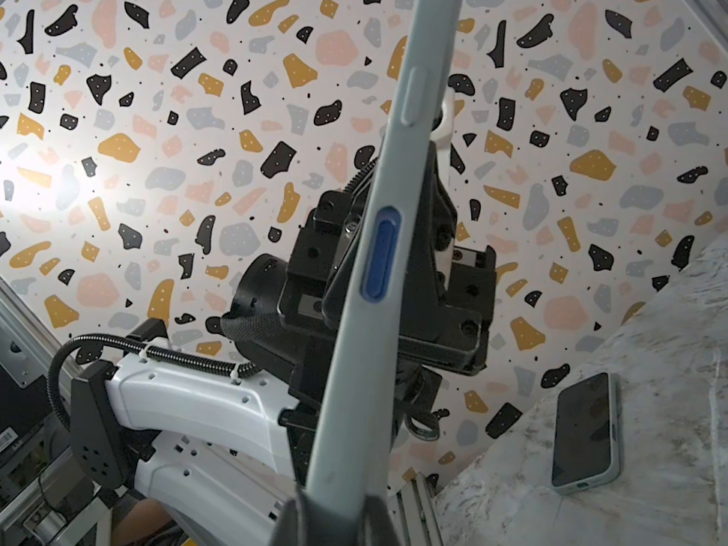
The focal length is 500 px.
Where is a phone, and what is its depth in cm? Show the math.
Location: (586, 425)
Edges: (555, 433), (618, 433)
Span in pixels = 618 - 555 = 63 px
Physical span ≈ 7.0 cm
Depth = focal length · physical span / span in pixels = 500 · 7.0 / 63 = 55.6 cm
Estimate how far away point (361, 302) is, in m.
0.11
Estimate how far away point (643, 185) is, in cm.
73.9
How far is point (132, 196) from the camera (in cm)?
77.2
